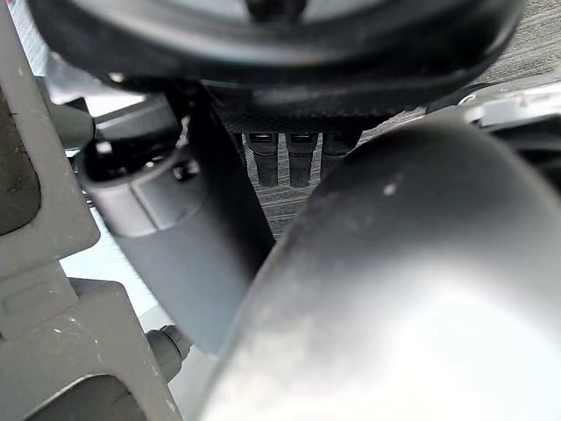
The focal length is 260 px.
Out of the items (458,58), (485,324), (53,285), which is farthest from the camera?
(53,285)

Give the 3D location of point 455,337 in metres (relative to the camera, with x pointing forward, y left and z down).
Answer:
(0.069, -0.045, 0.032)

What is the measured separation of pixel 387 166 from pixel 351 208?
2.7 cm

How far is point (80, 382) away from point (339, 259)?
0.213m

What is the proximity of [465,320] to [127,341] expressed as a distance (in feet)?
0.838

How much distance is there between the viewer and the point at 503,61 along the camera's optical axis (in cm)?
45.6

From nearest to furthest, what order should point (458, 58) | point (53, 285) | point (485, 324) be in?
point (458, 58)
point (485, 324)
point (53, 285)

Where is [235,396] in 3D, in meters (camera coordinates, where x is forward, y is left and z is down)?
(0.068, 0.012, 0.047)

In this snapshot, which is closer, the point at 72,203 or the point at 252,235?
the point at 252,235

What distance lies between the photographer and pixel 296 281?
0.077 meters

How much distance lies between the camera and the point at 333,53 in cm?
4.4

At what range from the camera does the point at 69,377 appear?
0.584 ft

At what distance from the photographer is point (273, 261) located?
0.258 feet

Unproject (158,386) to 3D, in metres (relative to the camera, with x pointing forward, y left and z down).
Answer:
(0.240, 0.114, 0.155)

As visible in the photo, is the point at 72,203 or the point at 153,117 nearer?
the point at 153,117

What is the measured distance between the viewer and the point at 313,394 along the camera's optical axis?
6.4 centimetres

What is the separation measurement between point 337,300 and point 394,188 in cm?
4.3

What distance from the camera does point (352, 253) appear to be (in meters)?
0.097

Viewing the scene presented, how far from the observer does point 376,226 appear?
0.324 feet

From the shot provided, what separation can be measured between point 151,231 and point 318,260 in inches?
2.03

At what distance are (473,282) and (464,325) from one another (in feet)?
0.048

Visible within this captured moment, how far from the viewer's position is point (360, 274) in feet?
0.286
